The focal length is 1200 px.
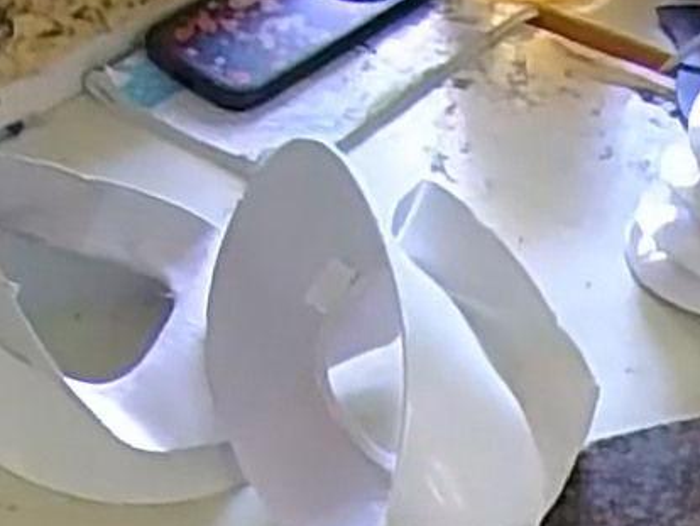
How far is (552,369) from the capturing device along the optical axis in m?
0.387

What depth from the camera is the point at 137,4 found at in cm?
66.7

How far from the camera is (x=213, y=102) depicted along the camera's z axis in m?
0.626

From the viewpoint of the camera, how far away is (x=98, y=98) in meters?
0.648

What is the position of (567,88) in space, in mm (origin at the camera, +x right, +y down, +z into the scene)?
(112, -90, 621)

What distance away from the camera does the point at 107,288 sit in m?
0.524

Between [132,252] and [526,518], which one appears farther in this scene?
[132,252]

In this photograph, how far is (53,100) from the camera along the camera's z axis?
65.4cm

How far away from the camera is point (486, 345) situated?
38.3 cm

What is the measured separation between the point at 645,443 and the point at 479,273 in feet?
0.293

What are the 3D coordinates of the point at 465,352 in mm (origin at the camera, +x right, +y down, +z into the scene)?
(35, 27, 364)

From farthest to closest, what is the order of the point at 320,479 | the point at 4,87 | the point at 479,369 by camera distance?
1. the point at 4,87
2. the point at 320,479
3. the point at 479,369

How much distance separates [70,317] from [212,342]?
0.096 metres

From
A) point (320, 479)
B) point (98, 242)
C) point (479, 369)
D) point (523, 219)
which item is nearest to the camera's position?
point (479, 369)

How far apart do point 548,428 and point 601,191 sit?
199 millimetres

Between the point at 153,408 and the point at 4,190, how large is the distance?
0.103 m

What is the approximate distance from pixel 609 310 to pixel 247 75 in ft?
0.796

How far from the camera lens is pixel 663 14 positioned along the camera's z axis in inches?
26.10

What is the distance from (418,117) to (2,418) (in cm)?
25.8

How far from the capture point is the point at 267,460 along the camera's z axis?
42.3 cm

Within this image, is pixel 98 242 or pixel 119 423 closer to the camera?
pixel 119 423

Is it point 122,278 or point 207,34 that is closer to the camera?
point 122,278

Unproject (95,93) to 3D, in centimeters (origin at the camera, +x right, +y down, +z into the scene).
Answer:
(-13.5, -8.9, 65.1)
